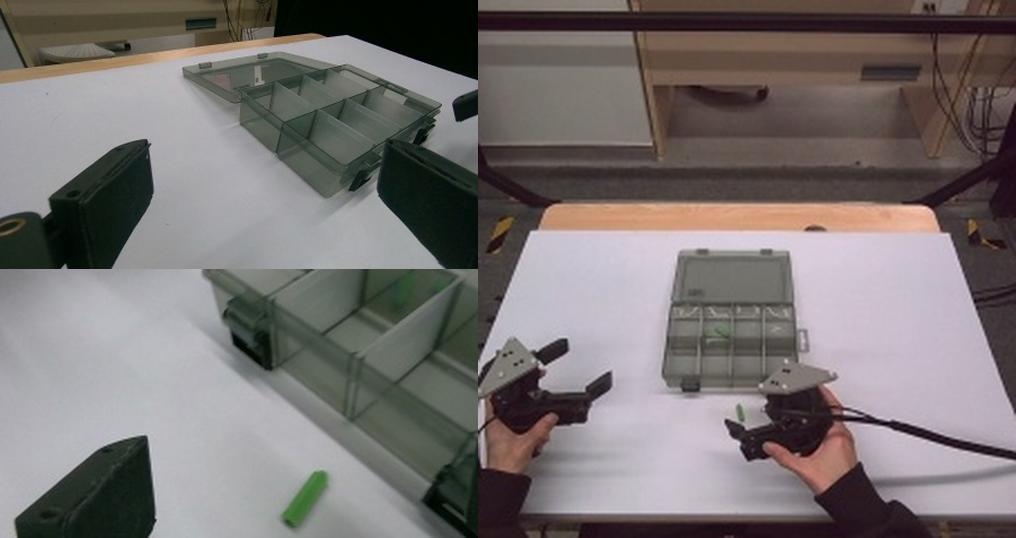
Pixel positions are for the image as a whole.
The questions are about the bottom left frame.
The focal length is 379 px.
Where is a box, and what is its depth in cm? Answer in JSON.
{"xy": [430, 334], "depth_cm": 17.0}
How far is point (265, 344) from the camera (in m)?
0.171
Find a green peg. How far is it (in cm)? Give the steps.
Position in the image: (304, 500)
Edge pixels: (286, 525), (325, 472)
Apparent span = √((325 − 286)² + (525 − 472)²) = 66 px
True span ≈ 2.6 cm
Depth = focal length × true span ÷ apparent span = 379 × 2.6 ÷ 66 = 14.9 cm
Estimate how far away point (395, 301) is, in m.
0.188
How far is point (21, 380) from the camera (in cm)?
20.0
